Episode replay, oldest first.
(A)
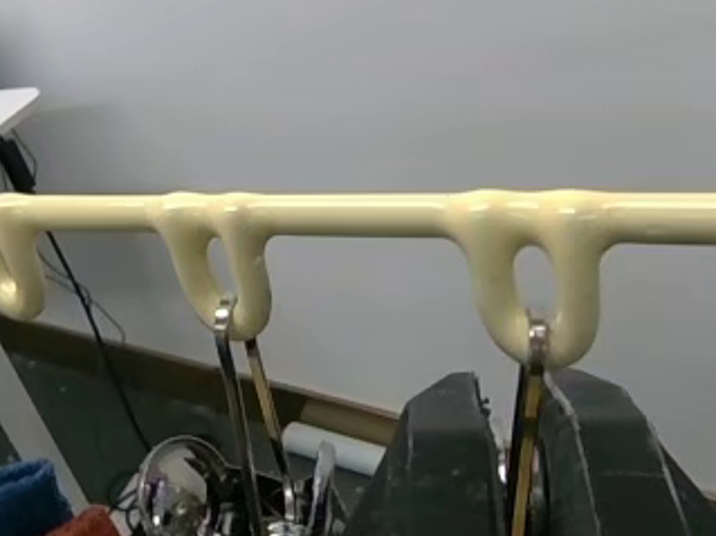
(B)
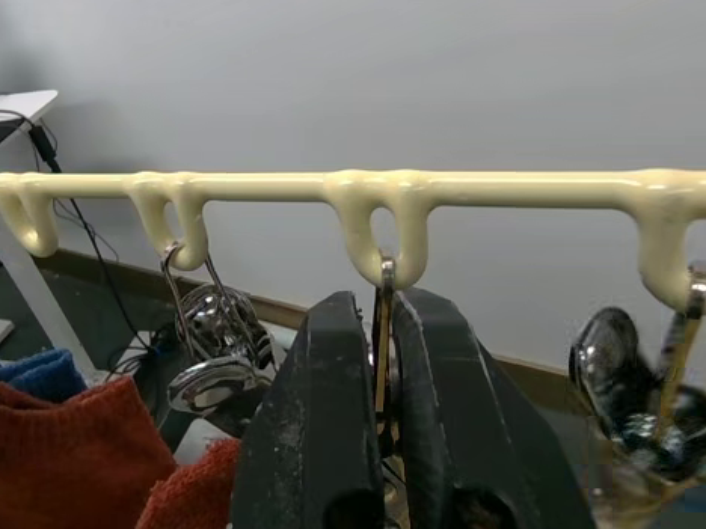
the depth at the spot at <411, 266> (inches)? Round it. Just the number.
4

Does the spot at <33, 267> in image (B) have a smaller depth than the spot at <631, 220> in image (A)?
no

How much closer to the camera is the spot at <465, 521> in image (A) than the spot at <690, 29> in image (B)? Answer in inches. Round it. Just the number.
23

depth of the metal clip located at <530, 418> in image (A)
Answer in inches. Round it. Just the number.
4

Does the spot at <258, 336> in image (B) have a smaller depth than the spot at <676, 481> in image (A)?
no

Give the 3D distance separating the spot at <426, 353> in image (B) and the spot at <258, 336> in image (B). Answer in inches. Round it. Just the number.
2

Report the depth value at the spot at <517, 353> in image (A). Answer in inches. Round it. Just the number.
4

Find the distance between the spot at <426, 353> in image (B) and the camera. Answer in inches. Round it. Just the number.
3

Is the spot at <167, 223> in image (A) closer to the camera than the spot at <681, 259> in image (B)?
no

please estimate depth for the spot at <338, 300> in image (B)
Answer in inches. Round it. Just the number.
4

